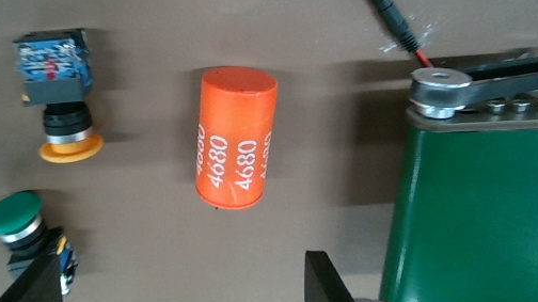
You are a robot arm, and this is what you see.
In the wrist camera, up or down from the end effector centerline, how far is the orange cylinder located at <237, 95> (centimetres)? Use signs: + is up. 6.1
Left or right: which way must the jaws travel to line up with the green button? left
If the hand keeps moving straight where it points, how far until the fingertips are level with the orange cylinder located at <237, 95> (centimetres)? 7.4
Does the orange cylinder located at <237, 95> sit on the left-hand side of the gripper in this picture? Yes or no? no
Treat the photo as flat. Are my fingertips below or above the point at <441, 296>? above
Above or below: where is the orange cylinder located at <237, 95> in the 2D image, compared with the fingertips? above
